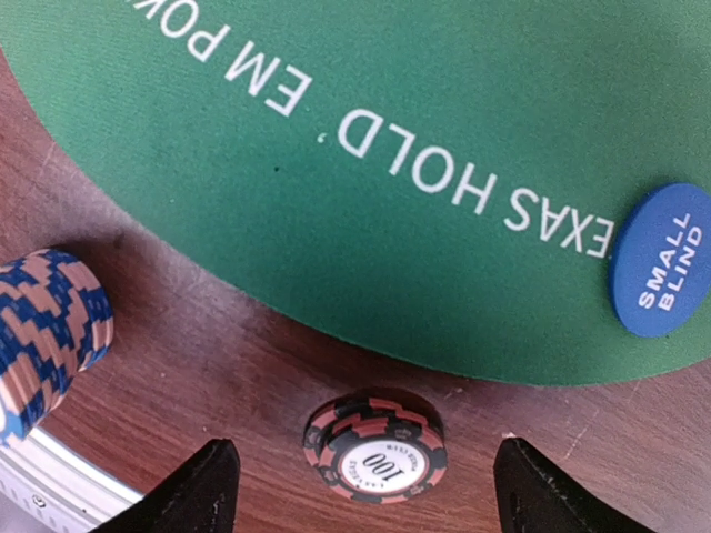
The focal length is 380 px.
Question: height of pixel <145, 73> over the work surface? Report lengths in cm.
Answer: Roughly 0.0 centimetres.

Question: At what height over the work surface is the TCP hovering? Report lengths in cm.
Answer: Roughly 1.8 centimetres.

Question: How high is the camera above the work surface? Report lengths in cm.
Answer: Roughly 8.7 centimetres.

